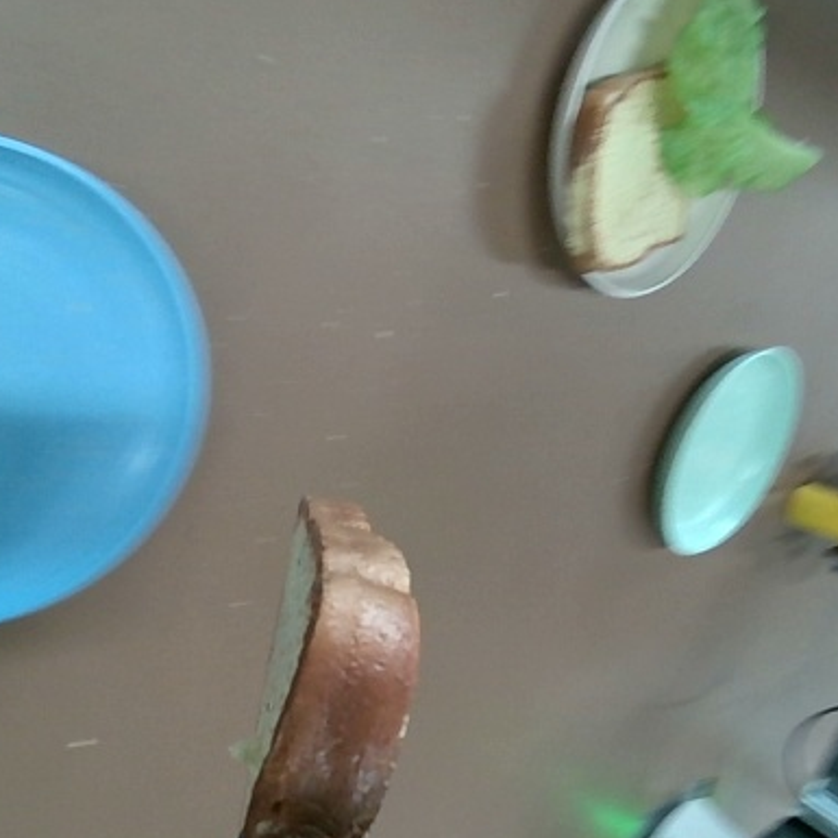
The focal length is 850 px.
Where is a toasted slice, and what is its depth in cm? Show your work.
Position in the image: (627, 207)
Opposite edges: (598, 81), (635, 262)
Apparent span = √((635 − 598)² + (262 − 81)²) = 185 px
Physical span ≈ 10.8 cm
Depth = focal length × physical span ÷ apparent span = 850 × 10.8 ÷ 185 = 49.6 cm
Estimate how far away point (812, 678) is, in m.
1.38
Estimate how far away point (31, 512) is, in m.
0.37
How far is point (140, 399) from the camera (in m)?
0.38
